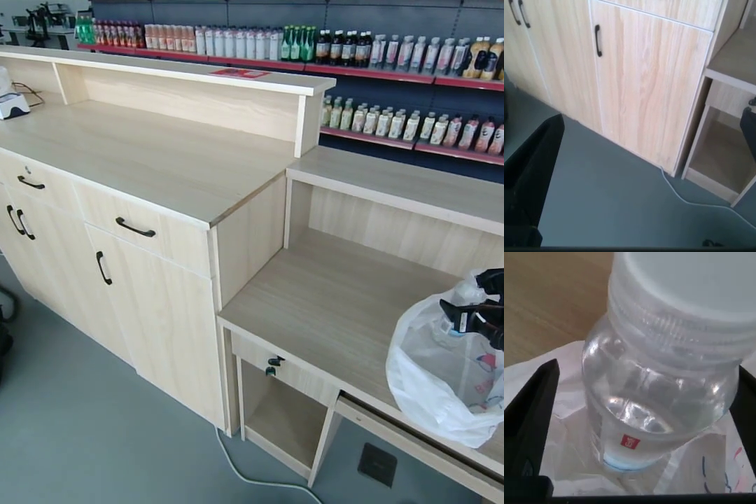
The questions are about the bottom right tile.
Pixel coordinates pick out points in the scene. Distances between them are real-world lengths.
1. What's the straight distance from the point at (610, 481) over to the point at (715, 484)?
3.7 inches
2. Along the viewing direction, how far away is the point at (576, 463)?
7.5 inches
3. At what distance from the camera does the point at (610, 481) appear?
7.4 inches
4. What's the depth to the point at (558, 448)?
7.6 inches
